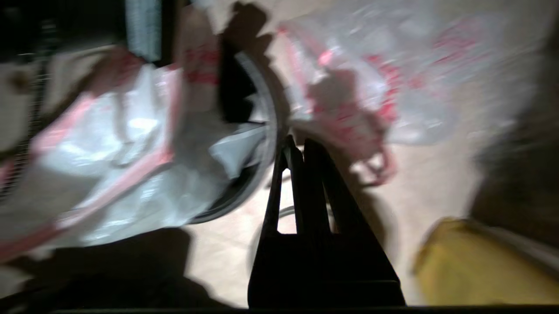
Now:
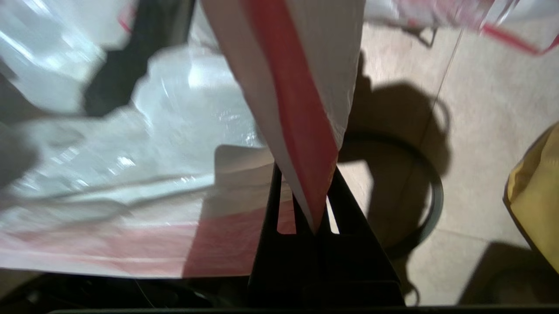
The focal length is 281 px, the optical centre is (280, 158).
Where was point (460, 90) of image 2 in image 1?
[378, 184]
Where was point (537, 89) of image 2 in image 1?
[430, 191]
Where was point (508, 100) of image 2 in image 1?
[411, 196]
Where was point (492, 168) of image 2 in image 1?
[402, 245]
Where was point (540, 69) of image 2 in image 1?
[431, 177]
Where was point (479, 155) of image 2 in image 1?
[392, 234]
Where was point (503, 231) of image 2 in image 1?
[412, 298]
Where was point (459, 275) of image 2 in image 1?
out of view
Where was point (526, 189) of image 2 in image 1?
[424, 264]
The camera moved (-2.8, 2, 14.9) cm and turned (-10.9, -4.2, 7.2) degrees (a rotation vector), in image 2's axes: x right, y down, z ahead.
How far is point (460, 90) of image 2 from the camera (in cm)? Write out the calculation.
Match in image 1: (378, 184)
Lens distortion: small
Without the rotation = (378, 184) rotated by (10.9, 4.2, -7.2) degrees = (401, 116)
Shift in x = 401 - 460 = -59 px
Pixels from centre = 401 - 280 = 121 px
Depth = (focal length × move right - pixels from centre × move ahead) / shift = (281 × (-2.8) - 121 × 14.9) / (-59) = (-786.8 - 1802.9) / (-59) = -2589.7 / (-59) = 43.9 cm
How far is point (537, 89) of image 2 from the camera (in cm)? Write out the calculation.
Match in image 1: (430, 191)
Lens distortion: too large to triangulate
Estimated depth ≈ 41.5 cm
